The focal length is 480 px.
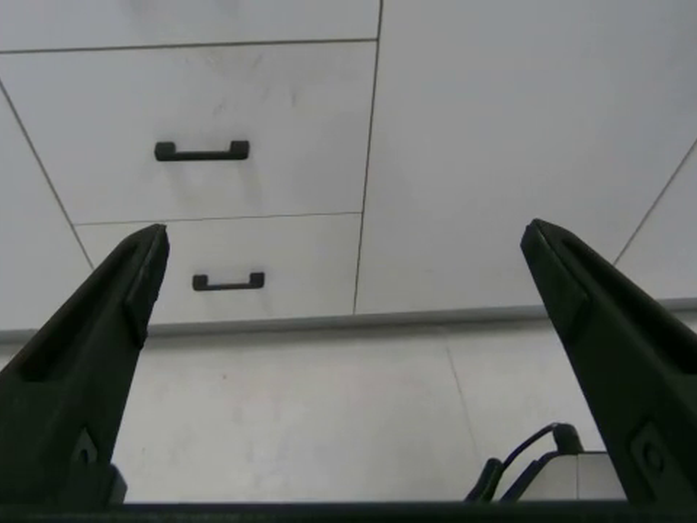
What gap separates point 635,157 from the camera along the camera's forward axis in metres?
0.599

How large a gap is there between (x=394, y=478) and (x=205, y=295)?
0.376m

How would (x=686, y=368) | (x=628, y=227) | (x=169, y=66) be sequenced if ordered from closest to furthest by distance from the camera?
(x=686, y=368) → (x=169, y=66) → (x=628, y=227)

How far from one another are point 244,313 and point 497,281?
1.249 ft

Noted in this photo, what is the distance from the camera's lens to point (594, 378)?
0.106 metres

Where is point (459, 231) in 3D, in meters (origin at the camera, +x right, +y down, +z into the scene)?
(0.145, -0.040, 0.646)

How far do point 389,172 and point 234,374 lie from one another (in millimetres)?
420

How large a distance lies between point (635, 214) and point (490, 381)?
32.6 centimetres

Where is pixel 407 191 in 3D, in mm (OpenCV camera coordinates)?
(70, -86, 589)

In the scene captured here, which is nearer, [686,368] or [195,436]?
[686,368]

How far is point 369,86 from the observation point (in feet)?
1.612

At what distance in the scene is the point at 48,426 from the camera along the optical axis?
71 millimetres

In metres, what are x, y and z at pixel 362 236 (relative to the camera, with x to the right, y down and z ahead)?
(0.016, -0.033, 0.631)

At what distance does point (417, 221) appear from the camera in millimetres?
625

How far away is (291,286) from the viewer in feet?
2.250

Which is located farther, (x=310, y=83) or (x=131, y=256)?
(x=310, y=83)

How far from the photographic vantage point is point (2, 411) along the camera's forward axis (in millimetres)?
72

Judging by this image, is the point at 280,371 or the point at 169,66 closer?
the point at 169,66

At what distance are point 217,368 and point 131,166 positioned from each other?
374mm

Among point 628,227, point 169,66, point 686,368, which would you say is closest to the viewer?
point 686,368

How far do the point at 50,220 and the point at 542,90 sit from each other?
0.589 meters

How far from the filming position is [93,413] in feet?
0.275

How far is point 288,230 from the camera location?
610 millimetres
